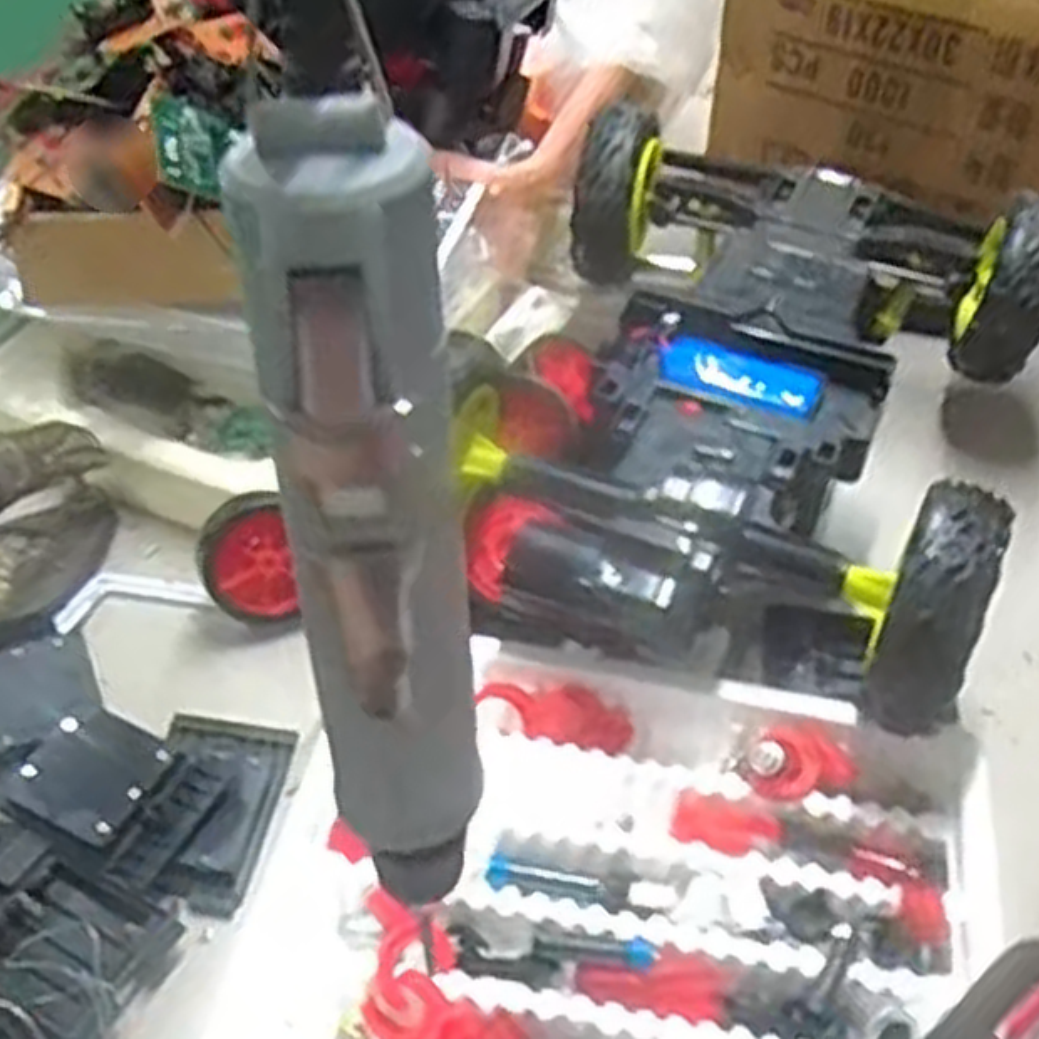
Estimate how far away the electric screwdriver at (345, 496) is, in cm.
24.4
